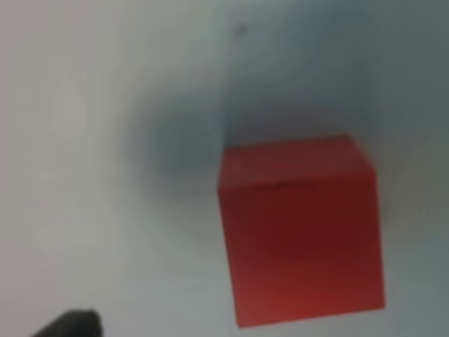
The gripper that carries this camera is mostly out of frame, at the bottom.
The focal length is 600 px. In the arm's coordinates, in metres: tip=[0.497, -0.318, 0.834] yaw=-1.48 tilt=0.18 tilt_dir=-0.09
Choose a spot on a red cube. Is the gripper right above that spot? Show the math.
Red cube: at (301, 230)
Spot straight below the gripper: (308, 265)
Offset right in the image: about -0.001 m
Offset up in the image: about 0.009 m
Image right, in the arm's axes = (cos(yaw), sin(yaw)) = (cos(-1.48), sin(-1.48)) = (0.091, -0.996)
Image up, in the arm's axes = (-sin(yaw), cos(yaw)) = (0.996, 0.091)
Move = offset right * image right + offset up * image up = -0.001 * (0.091, -0.996) + 0.009 * (0.996, 0.091) = (0.009, 0.002) m
New position = tip + move = (0.497, -0.318) + (0.009, 0.002) = (0.506, -0.316) m
Length of the move = sqrt(0.009^2 + 0.002^2) = 0.009 m
Lined up (within 0.02 m)? 0.009 < 0.02, so yes
